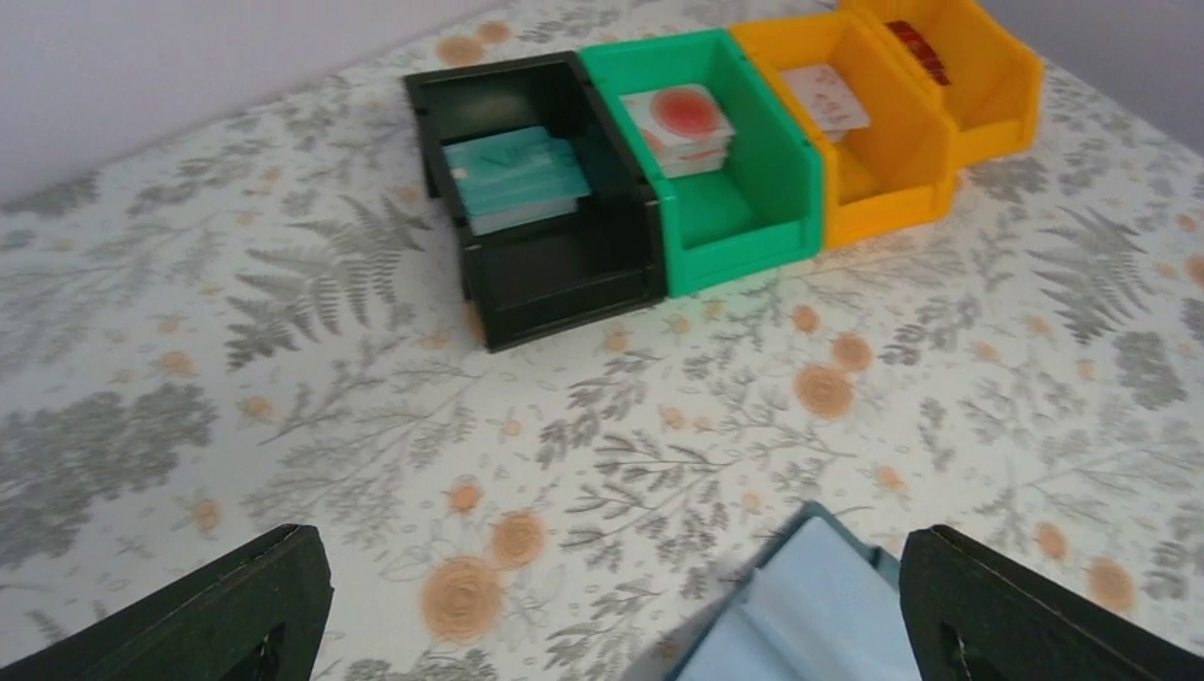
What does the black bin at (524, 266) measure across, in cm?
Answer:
~11.8 cm
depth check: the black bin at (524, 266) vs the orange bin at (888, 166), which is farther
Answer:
the orange bin
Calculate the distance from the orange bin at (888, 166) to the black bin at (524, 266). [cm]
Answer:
~30.5 cm
